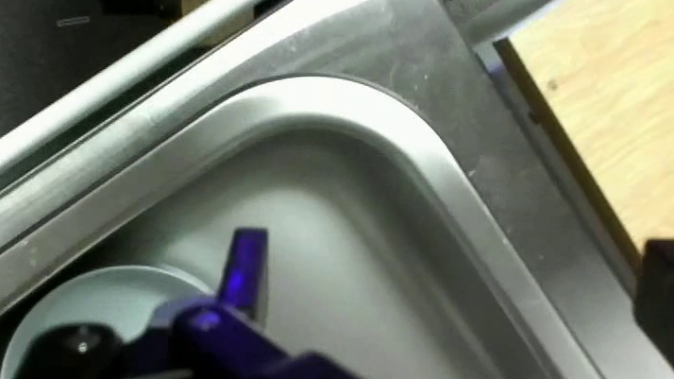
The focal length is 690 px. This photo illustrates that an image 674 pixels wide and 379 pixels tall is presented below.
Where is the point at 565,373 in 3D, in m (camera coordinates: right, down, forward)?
(0.154, 0.124, 0.472)

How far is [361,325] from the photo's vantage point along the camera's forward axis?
59.0 cm

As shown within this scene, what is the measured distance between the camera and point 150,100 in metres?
0.411

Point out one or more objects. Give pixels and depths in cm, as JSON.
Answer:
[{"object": "pale round plate", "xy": [105, 298], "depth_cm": 52.6}]

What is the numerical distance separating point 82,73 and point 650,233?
118.1 cm

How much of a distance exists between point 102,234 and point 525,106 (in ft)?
0.922

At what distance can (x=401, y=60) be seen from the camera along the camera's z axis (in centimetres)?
43.3

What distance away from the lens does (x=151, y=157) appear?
410 mm

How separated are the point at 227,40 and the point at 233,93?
1.26 inches

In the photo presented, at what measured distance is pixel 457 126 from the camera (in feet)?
1.455

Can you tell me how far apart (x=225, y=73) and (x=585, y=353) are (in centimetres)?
30.2

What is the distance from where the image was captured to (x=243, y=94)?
1.369 feet

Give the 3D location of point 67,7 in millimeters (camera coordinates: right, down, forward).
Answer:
(-532, -360, 1348)

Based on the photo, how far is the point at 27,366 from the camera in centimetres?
9.7

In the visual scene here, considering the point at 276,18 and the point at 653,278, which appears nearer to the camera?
the point at 653,278

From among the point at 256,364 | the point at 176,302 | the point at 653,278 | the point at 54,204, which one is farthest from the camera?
the point at 176,302

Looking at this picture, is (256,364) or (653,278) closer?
(256,364)

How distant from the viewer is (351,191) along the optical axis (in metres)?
0.567
